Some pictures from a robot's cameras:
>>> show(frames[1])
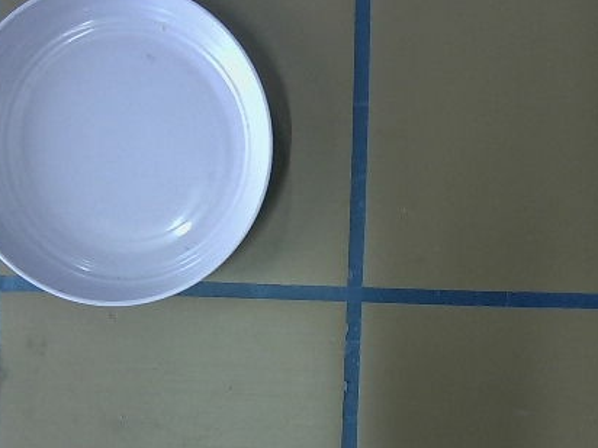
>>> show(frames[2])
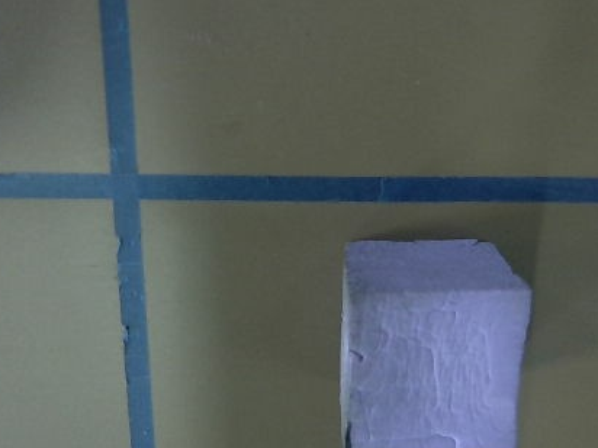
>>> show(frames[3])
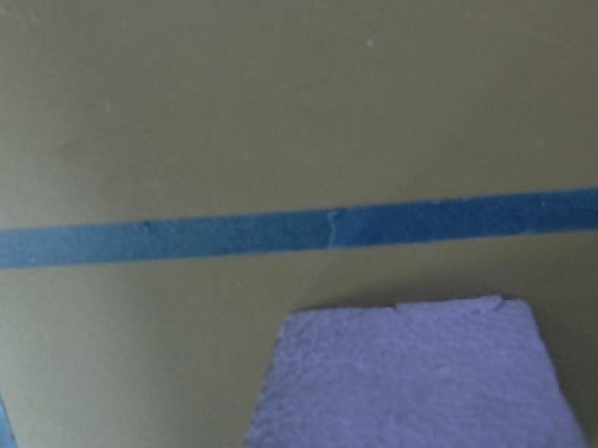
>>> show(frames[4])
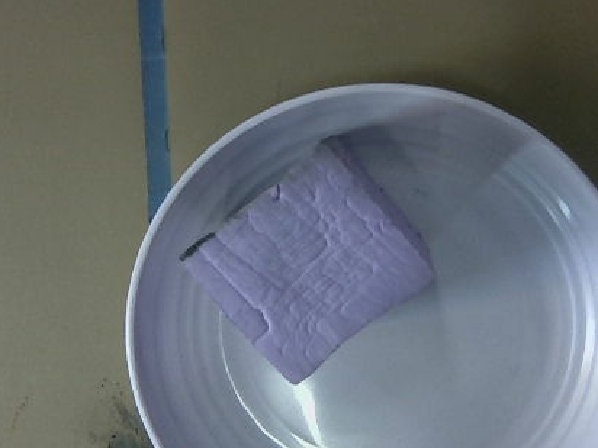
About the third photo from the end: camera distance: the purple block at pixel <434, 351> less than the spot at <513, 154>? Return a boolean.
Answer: True
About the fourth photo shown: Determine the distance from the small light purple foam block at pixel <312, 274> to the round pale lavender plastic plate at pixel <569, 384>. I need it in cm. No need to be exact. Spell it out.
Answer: Twelve centimetres
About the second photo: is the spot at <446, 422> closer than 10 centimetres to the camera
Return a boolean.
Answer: False
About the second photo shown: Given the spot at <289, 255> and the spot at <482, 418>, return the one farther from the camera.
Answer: The spot at <289, 255>
